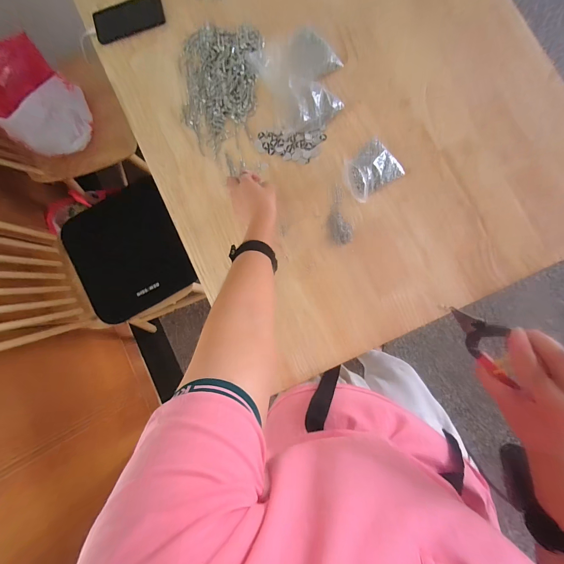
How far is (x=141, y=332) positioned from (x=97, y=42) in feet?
3.60

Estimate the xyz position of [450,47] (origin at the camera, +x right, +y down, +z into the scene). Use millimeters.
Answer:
(333, -464, 576)

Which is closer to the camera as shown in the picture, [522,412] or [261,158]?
[522,412]

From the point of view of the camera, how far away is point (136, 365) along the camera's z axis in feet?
4.17

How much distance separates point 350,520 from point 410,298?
427mm

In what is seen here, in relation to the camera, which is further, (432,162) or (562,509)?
(432,162)

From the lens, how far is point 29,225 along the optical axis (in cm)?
106.4

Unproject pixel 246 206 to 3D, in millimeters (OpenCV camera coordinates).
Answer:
(-62, -131, 508)

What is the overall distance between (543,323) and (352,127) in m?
1.12

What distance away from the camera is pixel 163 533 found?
14.0 centimetres

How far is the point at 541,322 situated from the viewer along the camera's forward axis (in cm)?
112.4

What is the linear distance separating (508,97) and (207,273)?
0.68m

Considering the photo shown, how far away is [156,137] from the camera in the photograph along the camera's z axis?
2.012 ft

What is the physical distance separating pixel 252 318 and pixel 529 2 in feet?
6.57

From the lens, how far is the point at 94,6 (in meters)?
0.64

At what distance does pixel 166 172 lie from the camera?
0.61m

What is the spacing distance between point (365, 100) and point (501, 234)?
37.3cm

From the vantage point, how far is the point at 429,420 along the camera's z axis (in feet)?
1.81

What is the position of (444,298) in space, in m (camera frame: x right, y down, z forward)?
(0.306, 0.031, 0.547)

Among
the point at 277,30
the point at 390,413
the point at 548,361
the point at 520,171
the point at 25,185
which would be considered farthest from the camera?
the point at 25,185

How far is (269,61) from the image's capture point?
570 mm

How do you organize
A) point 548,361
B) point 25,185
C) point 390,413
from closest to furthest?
point 548,361 < point 390,413 < point 25,185

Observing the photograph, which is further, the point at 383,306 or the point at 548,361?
the point at 383,306
